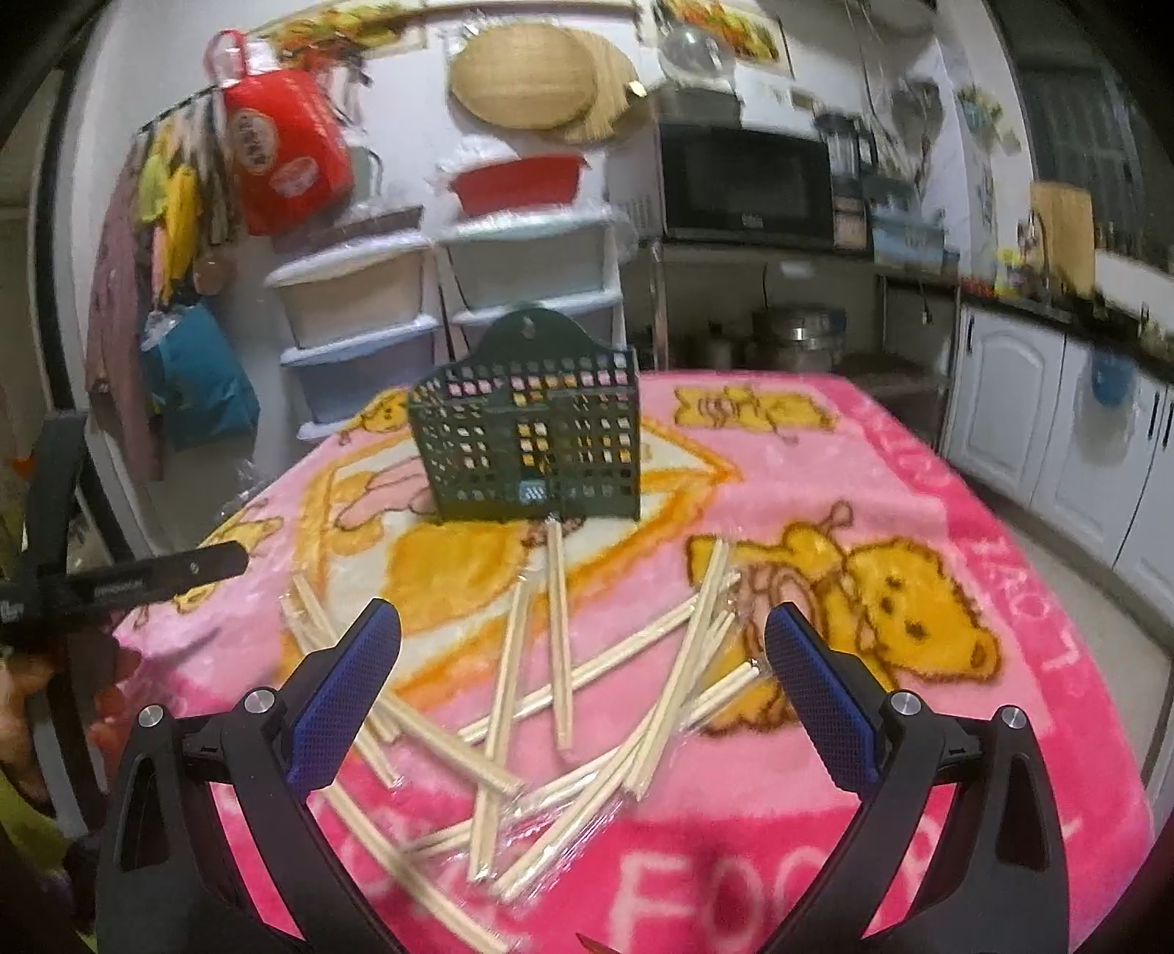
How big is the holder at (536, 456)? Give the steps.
Physical size ≈ 17.0 cm
Edge pixels: (523, 315), (523, 519)
Apparent size = 519 − 315 = 204 px
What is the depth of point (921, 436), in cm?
127.0
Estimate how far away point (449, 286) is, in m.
0.794
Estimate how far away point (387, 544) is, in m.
0.352
